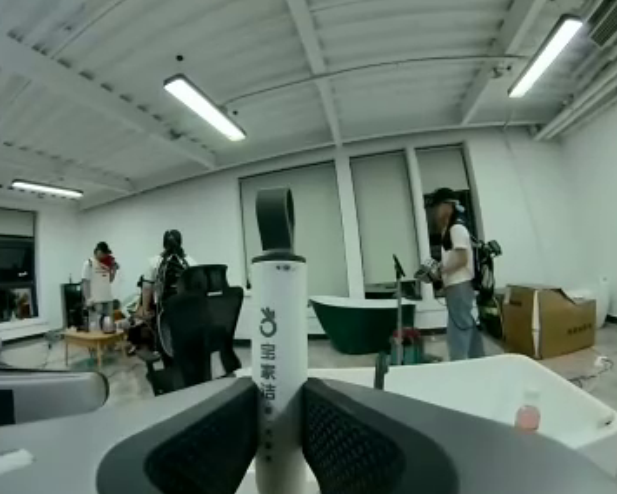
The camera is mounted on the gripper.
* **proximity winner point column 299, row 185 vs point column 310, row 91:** point column 310, row 91
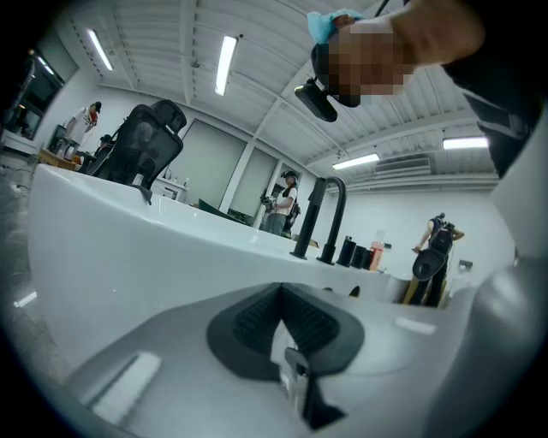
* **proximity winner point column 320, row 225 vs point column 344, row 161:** point column 344, row 161
